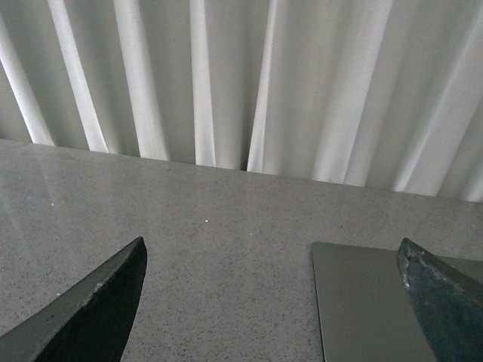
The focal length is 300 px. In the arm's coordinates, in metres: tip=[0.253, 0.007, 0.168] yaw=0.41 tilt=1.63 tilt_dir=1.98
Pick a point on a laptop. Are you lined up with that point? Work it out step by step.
Laptop: at (355, 313)
Where the gripper would land if lowered vertically: below the picture
Offset right in the picture ≈ 0.151 m
Offset up in the picture ≈ 0.198 m
Picture right, in the arm's axes = (cos(yaw), sin(yaw)) = (cos(0.41), sin(0.41)) = (0.917, 0.399)
Picture up, in the arm's axes = (-sin(yaw), cos(yaw)) = (-0.399, 0.917)
Move = offset right × picture right + offset up × picture up = 0.151 × (0.917, 0.399) + 0.198 × (-0.399, 0.917) = (0.059, 0.242) m
Target = tip + move = (0.253, 0.007) + (0.059, 0.242) = (0.312, 0.249) m
Length of the move = √(0.059² + 0.242²) = 0.249 m
Lined up (within 0.02 m)? 0.249 ≥ 0.02, so no
